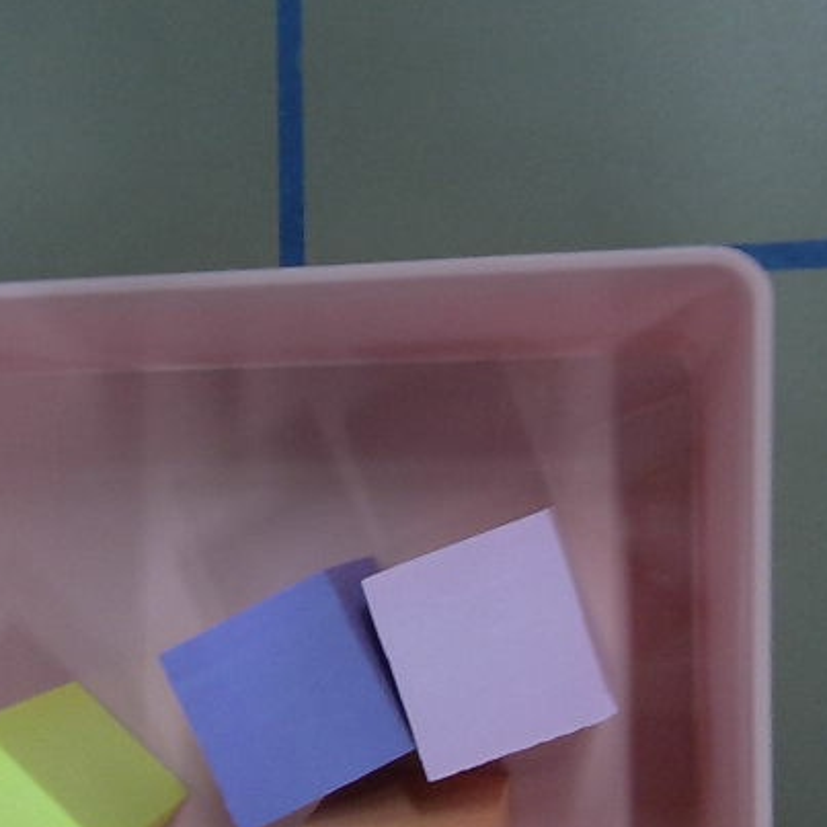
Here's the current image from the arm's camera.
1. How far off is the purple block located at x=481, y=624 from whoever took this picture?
28.5 centimetres.
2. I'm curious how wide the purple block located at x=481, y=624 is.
6.0 centimetres.
